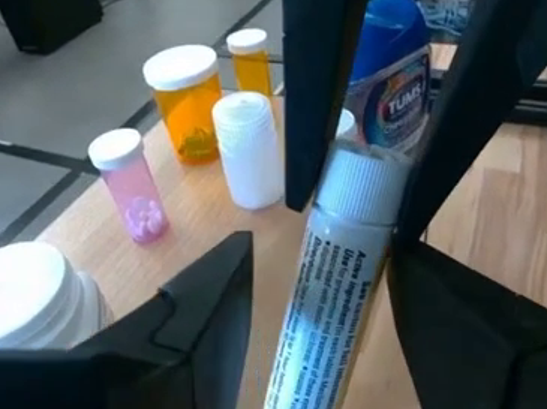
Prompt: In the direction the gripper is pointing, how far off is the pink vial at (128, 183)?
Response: around 5.3 inches

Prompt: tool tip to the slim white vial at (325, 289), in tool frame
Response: left by 0.1 inches; down by 0.1 inches; back by 0.4 inches

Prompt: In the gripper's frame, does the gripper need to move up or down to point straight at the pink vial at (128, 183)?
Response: down

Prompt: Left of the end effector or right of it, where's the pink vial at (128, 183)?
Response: left

